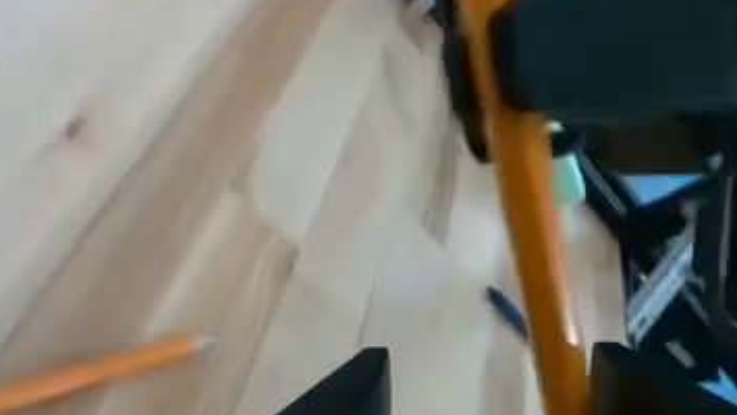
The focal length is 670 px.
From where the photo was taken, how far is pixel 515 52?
0.080 m

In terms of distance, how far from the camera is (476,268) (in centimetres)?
42.0

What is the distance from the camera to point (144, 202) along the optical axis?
0.260 m

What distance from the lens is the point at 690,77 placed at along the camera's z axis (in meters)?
0.087

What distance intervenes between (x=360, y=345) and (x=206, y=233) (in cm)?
8.9

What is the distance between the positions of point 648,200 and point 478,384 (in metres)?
0.360

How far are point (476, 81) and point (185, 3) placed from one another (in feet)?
0.890

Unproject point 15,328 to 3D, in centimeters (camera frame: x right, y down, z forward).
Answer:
(-10.4, 3.6, 20.5)

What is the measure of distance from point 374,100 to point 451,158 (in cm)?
7.4

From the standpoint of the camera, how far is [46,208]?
0.756 feet

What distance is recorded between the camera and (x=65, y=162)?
243mm

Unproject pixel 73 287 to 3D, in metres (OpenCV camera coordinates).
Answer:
(-0.095, 0.026, 0.225)

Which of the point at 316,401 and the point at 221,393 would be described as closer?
the point at 316,401

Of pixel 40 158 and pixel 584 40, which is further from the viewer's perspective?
pixel 40 158

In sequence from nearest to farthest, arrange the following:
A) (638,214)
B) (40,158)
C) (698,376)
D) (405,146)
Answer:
1. (40,158)
2. (405,146)
3. (638,214)
4. (698,376)

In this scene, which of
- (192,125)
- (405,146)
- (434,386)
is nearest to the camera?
(192,125)

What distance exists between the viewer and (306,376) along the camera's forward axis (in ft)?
0.916

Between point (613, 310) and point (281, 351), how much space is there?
0.384m

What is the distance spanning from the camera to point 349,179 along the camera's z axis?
36.3cm

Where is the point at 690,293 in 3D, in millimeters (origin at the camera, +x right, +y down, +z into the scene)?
(340, 90, 678)

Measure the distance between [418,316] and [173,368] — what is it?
151 mm

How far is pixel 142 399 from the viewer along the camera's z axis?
223 millimetres

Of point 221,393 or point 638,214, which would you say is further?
point 638,214
